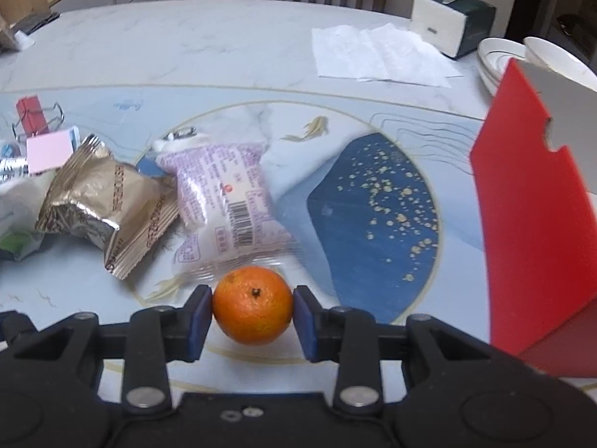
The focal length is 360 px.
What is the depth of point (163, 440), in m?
0.046
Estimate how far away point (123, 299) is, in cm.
21.6
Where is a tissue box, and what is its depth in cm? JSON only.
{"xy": [452, 17], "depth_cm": 38.9}
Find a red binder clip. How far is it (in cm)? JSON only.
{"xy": [31, 114], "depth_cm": 29.2}
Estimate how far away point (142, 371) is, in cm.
6.4
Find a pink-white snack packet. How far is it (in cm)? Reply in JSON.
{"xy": [223, 192], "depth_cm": 21.6}
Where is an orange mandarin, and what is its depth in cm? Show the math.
Position in the image: (252, 305)
Edge pixels: (252, 265), (252, 345)
Size in the image = 345 - 265 = 80 px
Actual size ≈ 3.2 cm
Distance = focal length × actual size / size in the image = 360 × 3.2 / 80 = 14.4 cm
